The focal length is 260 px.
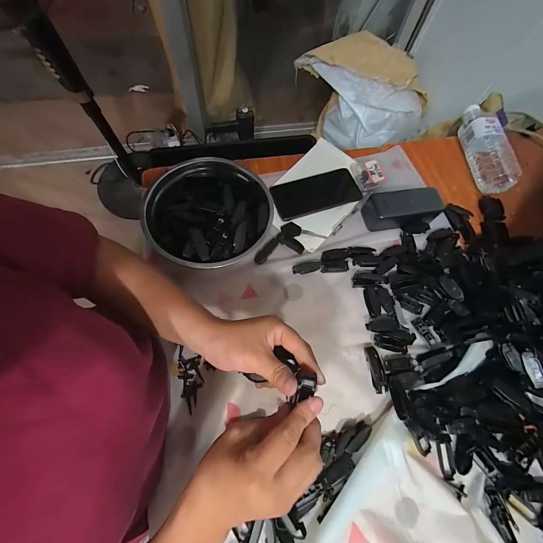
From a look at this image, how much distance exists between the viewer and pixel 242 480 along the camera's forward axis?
18.8 cm

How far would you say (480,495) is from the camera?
0.345 m

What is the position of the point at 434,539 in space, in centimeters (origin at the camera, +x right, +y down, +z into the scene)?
(20.0, 32.9, 32.3)

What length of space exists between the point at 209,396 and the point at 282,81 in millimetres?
1243

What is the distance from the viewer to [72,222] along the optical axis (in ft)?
0.956

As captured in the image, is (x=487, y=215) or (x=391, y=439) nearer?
(x=391, y=439)

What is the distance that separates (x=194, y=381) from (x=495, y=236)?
0.581 meters

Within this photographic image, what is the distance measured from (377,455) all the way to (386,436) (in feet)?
0.088

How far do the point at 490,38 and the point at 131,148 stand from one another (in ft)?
4.776

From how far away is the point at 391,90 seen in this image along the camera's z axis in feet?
2.959

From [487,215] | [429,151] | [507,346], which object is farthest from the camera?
[429,151]

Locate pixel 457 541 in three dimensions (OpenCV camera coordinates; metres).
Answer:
(0.225, 0.326, 0.318)

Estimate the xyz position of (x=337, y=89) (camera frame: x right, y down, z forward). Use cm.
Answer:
(24.6, -68.3, 98.9)

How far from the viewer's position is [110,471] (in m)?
0.195

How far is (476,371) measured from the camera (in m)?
0.383

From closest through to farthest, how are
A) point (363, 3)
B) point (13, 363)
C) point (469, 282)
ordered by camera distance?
point (13, 363) → point (469, 282) → point (363, 3)

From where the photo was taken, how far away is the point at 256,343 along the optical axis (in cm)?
25.0

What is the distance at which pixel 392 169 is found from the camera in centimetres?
54.4

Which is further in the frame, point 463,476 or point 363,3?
point 363,3

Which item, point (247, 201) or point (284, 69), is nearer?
point (247, 201)

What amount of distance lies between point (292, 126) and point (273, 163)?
87.4 centimetres

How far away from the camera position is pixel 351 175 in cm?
51.7

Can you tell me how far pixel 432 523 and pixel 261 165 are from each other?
61.3 centimetres
